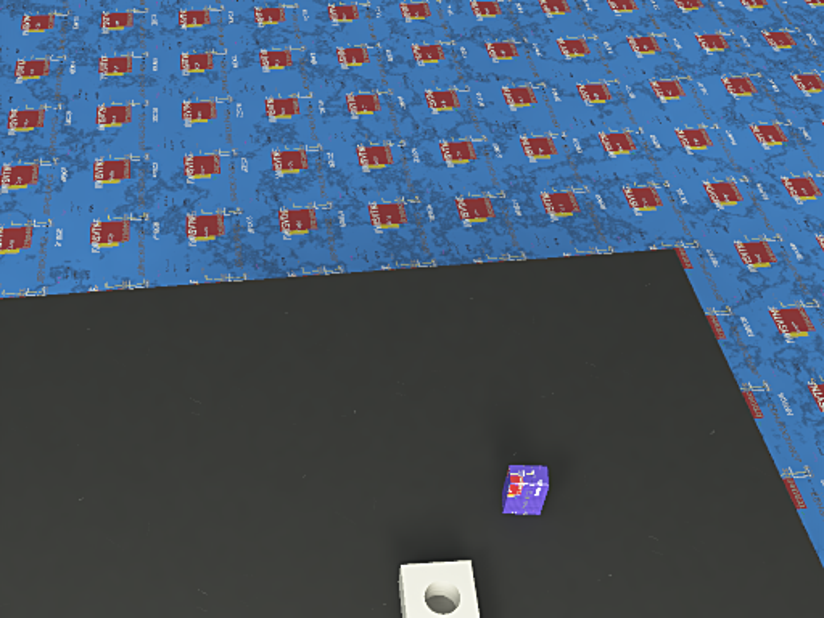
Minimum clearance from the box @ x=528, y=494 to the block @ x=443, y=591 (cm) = 7
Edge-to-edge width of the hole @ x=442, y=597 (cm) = 3
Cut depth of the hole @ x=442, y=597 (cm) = 3
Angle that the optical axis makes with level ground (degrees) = 48
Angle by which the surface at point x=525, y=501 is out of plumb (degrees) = 0
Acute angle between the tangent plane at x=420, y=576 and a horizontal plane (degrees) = 1
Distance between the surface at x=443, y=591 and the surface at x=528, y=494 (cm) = 11
